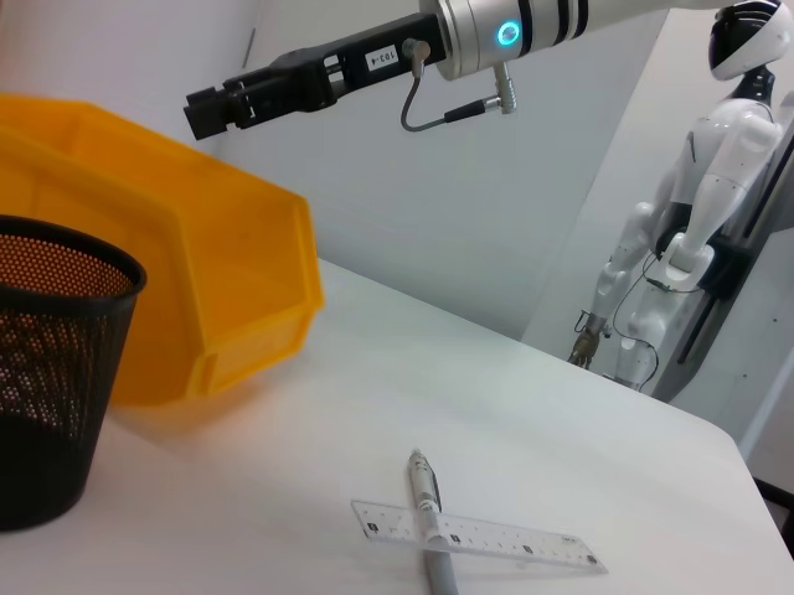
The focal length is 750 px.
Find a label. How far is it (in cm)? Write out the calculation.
Pixel: (381, 58)
Endpoints: (368, 62), (396, 53)
Size in pixels = √((396 − 368)² + (62 − 53)²) = 29 px
Physical size ≈ 1.7 cm
Distance = focal length × physical size ÷ size in pixels = 750 × 1.7 ÷ 29 = 44.0 cm
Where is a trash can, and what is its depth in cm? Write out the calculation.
Pixel: (42, 465)
Endpoints: (73, 231), (73, 505)
Size in pixels = 505 − 231 = 274 px
Physical size ≈ 11.9 cm
Distance = focal length × physical size ÷ size in pixels = 750 × 11.9 ÷ 274 = 32.6 cm
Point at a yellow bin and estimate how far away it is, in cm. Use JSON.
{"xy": [221, 241], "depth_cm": 50.1}
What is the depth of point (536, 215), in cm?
80.0
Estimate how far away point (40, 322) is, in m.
0.270
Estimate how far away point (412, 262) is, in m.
0.841
